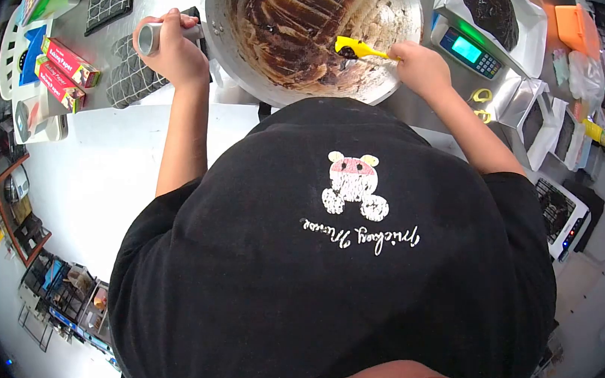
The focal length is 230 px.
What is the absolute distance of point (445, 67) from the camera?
0.890 feet

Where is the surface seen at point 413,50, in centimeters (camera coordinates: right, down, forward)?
(16.3, -20.5, 26.8)

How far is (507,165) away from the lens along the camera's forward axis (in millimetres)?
223

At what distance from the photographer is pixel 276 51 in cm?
34.0

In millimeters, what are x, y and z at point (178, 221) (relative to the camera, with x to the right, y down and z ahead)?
(-92, 25, 153)

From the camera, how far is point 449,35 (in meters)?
0.330

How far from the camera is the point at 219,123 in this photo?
4.056 ft

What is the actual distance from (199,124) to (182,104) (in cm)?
3.5

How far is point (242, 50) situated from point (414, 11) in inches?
12.53

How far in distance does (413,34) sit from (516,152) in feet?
1.748

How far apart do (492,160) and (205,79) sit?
38.9cm

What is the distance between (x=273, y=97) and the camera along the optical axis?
0.305 meters

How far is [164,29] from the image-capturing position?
6.29 inches

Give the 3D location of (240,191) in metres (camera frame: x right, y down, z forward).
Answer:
(-0.039, 0.002, 0.144)

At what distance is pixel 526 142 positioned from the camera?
0.476m

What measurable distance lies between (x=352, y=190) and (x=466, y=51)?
1.621 feet

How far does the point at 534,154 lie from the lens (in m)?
0.458
